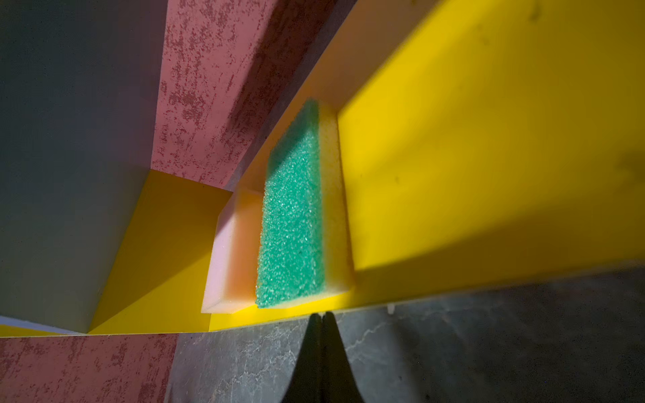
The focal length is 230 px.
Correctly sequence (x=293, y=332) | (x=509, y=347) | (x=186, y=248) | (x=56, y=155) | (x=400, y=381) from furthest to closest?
(x=186, y=248), (x=293, y=332), (x=56, y=155), (x=400, y=381), (x=509, y=347)

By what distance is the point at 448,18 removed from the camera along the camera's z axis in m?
0.097

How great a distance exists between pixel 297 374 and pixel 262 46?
350mm

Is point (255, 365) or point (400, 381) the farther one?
point (255, 365)

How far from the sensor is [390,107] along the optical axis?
114 millimetres

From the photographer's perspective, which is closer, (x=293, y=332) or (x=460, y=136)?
(x=460, y=136)

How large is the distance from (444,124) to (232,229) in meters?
0.180

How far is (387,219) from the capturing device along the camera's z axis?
9.9 cm

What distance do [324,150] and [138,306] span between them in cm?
29.2

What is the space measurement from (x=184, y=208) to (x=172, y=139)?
19.6cm

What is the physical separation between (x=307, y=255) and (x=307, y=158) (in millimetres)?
53

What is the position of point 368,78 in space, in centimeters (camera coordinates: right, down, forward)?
(3.0, -6.6, 13.6)

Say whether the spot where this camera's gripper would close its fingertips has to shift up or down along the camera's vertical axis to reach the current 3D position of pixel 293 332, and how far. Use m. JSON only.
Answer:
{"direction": "down", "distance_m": 0.039}

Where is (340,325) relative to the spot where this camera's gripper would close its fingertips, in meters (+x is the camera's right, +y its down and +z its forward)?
(0.013, 0.015, 0.028)

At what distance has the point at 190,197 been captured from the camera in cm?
34.5

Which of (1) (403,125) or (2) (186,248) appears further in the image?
(2) (186,248)

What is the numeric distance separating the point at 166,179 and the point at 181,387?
0.342m

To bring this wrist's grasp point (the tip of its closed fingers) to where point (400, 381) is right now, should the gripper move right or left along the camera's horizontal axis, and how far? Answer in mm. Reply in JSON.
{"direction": "right", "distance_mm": 33}

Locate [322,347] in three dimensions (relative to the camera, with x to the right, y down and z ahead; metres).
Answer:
(0.001, 0.046, 0.073)

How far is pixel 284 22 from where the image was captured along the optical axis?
0.286 metres

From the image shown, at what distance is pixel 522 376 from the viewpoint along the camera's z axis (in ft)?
0.203

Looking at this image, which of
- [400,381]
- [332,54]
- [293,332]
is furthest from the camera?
[332,54]

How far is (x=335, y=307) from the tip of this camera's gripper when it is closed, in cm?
2.0

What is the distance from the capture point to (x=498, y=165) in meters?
0.069

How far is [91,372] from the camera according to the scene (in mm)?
496

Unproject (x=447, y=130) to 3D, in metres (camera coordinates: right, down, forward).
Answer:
(0.049, -0.023, 0.085)

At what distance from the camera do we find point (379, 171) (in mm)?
110
